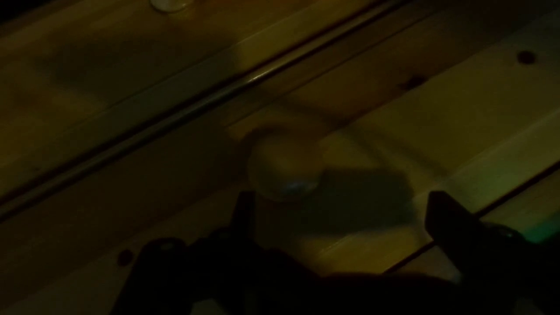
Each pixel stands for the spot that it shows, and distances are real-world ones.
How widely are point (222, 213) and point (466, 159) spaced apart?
0.494 feet

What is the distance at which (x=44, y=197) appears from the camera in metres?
0.23

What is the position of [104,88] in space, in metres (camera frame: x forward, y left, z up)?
(0.268, 0.148, 0.060)

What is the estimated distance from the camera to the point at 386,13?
262mm

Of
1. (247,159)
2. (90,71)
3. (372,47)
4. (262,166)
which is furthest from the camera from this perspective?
(90,71)

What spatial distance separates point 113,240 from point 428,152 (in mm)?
203

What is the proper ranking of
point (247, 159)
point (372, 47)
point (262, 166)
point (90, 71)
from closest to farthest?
point (262, 166)
point (247, 159)
point (372, 47)
point (90, 71)

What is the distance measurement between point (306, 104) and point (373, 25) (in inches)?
3.61

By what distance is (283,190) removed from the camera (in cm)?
18.1

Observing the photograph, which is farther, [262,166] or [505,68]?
[505,68]

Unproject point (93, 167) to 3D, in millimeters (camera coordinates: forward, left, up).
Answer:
(234, 137, -6)

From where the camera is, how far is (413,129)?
0.20 meters

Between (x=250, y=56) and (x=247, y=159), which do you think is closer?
(x=247, y=159)

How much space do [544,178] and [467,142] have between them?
0.05 metres

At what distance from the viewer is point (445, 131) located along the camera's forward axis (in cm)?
20.0

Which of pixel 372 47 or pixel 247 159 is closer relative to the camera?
pixel 247 159

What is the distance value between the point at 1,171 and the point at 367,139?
0.891 ft

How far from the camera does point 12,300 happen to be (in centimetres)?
19.5

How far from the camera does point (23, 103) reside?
0.27 metres

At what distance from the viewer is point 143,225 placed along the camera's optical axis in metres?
0.20

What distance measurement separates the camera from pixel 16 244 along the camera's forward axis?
212mm

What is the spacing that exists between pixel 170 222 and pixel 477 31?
251 mm

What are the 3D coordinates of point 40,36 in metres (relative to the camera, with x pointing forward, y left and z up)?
(0.309, 0.232, 0.118)
